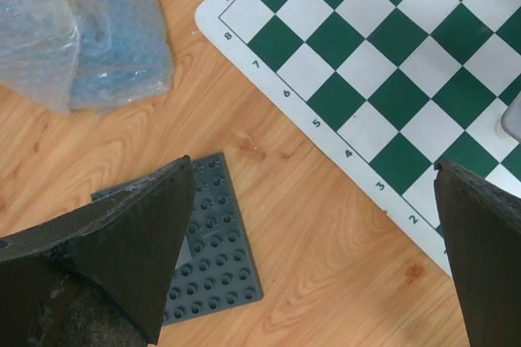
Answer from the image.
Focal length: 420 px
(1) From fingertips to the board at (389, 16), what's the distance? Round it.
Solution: The distance separating the board at (389, 16) from the fingertips is 24 centimeters.
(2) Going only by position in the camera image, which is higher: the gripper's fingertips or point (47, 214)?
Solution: In the camera image, the gripper's fingertips appear higher than point (47, 214).
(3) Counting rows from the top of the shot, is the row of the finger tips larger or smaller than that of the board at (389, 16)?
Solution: The row number is larger for the finger tips.
